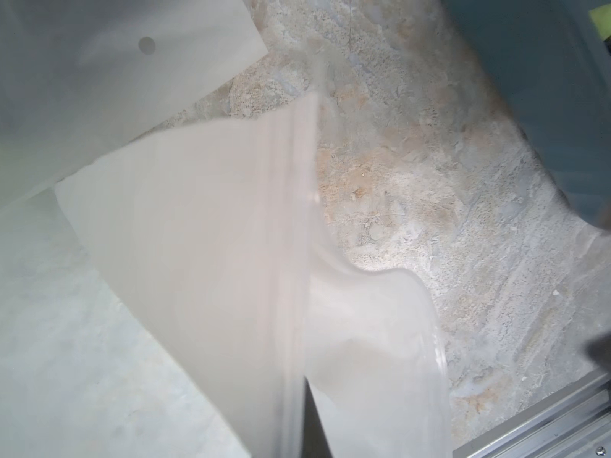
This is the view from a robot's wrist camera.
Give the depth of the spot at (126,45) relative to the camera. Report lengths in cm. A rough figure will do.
Looks like 14 centimeters.
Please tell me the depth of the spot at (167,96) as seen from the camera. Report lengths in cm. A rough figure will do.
It's 15 centimeters away.
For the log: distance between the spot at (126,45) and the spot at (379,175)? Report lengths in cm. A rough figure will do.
That's roughly 17 centimeters.
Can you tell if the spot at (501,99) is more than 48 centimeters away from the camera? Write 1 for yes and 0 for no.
0
